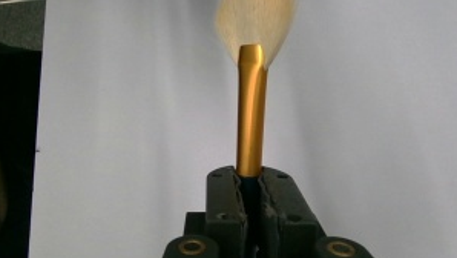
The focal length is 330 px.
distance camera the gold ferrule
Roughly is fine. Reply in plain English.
Roughly 92 millimeters from the viewpoint.

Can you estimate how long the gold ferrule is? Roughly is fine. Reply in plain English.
Roughly 36 millimeters at its longest.

